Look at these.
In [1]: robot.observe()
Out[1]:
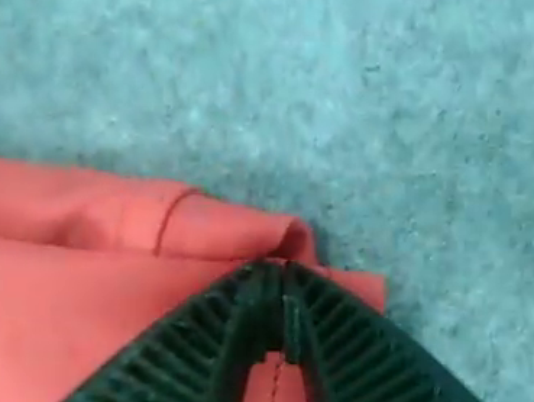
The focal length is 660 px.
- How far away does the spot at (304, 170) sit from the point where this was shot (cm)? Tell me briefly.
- It's roughly 12.9 cm from the lens.
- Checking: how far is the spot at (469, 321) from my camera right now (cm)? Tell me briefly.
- 13.4 cm.
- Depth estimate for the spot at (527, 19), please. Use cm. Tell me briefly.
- Its depth is about 11.8 cm.
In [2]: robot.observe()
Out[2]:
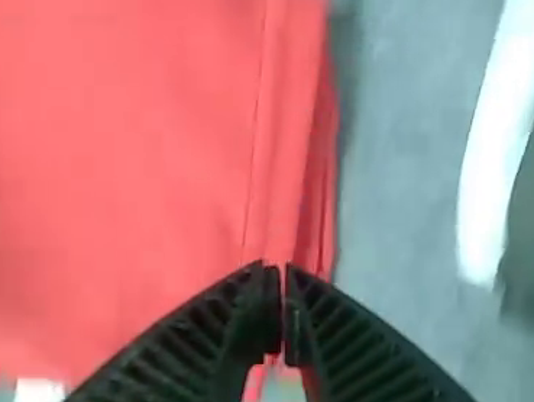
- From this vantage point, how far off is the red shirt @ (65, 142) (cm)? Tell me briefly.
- Roughly 22.6 cm.
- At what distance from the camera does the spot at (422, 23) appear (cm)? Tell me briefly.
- Its depth is about 19.9 cm.
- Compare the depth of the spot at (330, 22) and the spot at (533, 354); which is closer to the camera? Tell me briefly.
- Should be the spot at (330, 22).
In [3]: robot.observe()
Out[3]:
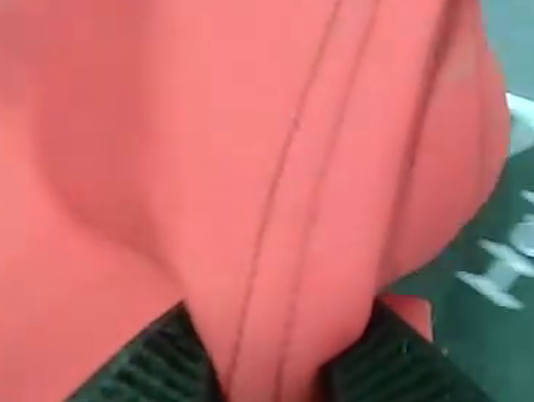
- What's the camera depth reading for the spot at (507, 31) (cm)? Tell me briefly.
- The spot at (507, 31) sits about 24.2 cm away.
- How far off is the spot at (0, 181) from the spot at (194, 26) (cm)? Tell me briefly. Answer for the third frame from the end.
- ~4.7 cm
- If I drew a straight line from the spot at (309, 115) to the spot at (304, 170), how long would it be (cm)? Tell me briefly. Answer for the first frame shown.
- 1.1 cm
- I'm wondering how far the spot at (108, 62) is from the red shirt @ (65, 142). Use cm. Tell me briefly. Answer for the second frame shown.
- Somewhere around 3.2 cm.
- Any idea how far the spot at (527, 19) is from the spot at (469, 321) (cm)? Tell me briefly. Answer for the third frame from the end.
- They're about 6.1 cm apart.
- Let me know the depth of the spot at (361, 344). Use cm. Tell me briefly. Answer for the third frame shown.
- 10.5 cm.
